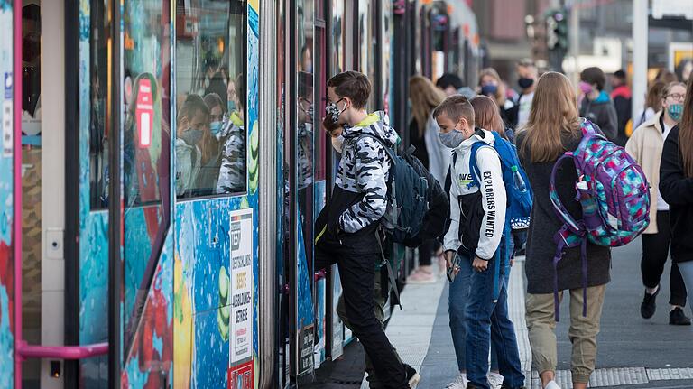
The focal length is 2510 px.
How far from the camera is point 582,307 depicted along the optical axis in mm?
11883

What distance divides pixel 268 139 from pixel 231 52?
0.85 metres

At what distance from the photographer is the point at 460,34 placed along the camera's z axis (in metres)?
41.4

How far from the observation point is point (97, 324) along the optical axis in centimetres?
859

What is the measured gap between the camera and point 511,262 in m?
12.4

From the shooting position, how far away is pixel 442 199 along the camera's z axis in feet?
39.6

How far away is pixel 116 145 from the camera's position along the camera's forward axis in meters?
8.06

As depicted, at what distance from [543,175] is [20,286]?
459 cm

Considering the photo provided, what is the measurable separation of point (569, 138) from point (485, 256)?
2.23 ft

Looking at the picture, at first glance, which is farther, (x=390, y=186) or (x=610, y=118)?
(x=610, y=118)

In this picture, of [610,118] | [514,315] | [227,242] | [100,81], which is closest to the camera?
[100,81]

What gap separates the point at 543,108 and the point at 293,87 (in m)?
1.20

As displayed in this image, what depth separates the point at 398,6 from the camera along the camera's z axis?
70.4 ft

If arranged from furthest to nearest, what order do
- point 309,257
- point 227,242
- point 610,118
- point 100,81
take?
point 610,118 > point 309,257 > point 227,242 > point 100,81

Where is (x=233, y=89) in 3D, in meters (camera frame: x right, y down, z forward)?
(-0.49, -0.46, 10.92)

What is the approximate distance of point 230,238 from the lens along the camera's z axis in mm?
10742

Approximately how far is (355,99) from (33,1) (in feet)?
8.94

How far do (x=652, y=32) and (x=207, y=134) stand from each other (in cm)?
4393

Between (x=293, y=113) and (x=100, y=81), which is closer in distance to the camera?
(x=100, y=81)

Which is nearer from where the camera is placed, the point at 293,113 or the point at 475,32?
the point at 293,113

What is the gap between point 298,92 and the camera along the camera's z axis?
1230cm

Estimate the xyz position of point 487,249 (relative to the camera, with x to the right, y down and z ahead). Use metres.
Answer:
(0.66, 0.26, 11.70)

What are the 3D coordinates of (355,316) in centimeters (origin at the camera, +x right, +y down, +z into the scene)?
(4, 57, 1173)
